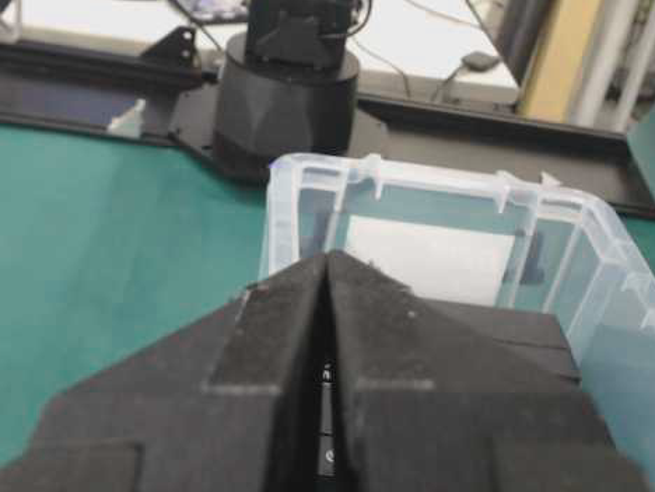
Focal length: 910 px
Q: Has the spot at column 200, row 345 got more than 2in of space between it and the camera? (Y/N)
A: Y.
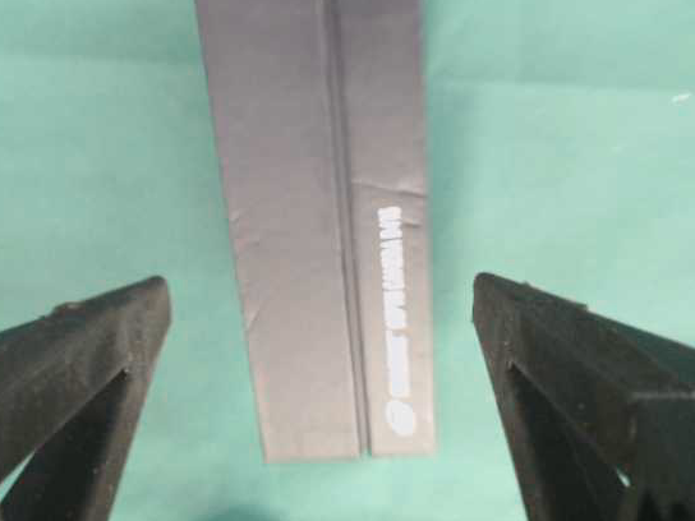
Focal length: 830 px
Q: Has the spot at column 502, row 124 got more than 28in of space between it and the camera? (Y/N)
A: N.
